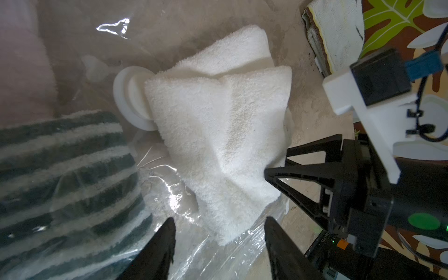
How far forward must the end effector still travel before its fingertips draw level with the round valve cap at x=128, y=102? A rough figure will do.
About 6 centimeters.
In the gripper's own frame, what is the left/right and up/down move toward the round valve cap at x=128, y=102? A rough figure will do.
Left 8 centimeters, then up 5 centimeters.
